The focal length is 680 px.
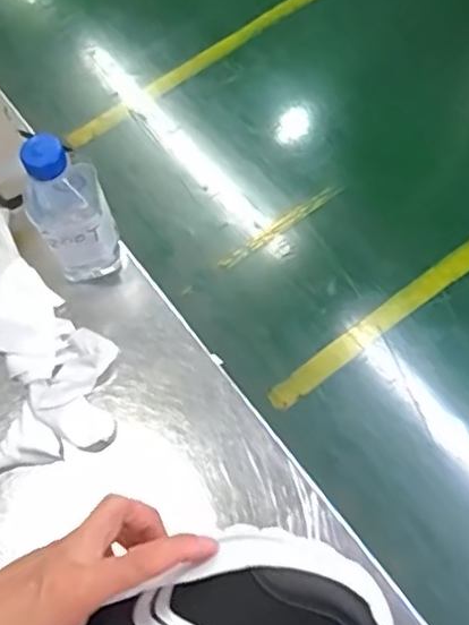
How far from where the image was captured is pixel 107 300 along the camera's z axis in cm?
60.3

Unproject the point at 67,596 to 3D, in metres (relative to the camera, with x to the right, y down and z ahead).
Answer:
(-0.084, 0.140, 0.348)

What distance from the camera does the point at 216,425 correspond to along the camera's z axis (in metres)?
0.553

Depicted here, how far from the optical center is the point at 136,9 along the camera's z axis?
29.61 inches

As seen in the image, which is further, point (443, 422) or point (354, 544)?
point (443, 422)

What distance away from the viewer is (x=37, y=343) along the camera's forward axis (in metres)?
0.573

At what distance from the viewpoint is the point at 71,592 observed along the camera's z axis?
1.144ft

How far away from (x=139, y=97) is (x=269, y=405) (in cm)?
36.1

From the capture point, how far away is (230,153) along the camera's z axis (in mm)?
692

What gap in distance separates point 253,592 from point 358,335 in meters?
0.283

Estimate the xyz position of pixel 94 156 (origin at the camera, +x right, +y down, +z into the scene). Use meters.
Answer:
(-0.149, -0.165, 0.698)

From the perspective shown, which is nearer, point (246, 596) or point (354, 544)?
point (246, 596)

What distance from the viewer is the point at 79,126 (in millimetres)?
708

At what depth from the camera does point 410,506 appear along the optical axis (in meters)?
0.551

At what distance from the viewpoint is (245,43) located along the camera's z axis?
744 millimetres

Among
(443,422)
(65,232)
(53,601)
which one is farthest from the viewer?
(443,422)

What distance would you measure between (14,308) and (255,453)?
0.781ft

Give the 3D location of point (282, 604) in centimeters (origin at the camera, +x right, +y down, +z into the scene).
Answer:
(2.2, 14.5, 36.4)

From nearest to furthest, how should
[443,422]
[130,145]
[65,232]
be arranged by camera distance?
1. [65,232]
2. [443,422]
3. [130,145]

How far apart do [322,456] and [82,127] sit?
415mm

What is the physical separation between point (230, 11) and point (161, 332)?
0.406 meters

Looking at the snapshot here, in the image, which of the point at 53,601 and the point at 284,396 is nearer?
the point at 53,601

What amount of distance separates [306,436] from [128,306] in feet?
0.605
